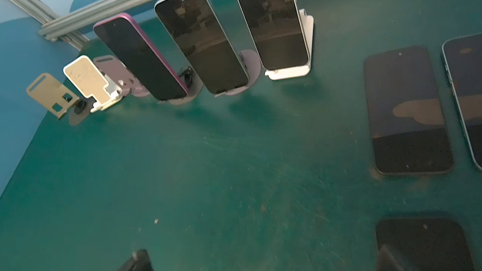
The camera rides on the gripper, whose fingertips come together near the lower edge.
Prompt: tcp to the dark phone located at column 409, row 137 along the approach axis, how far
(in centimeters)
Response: Approx. 16.9 cm.

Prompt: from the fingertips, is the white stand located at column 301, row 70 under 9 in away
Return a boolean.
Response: False

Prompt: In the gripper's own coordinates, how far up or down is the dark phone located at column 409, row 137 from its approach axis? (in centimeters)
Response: Move the gripper 5.3 cm down.

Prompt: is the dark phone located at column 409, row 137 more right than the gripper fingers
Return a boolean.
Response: True

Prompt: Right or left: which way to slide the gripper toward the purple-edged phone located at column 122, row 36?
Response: The answer is left.

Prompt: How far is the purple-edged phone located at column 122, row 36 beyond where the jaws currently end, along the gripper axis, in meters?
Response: 0.298 m more.

